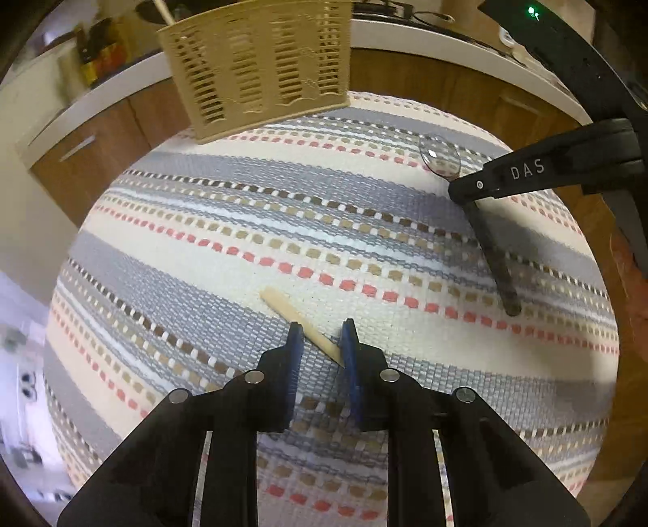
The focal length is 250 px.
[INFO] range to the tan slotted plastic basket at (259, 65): 17.3 cm
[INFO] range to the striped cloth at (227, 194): 18.5 cm
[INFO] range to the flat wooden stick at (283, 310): 13.8 cm
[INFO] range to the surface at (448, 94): 35.3 cm
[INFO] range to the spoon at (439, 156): 20.2 cm
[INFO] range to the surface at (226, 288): 14.6 cm
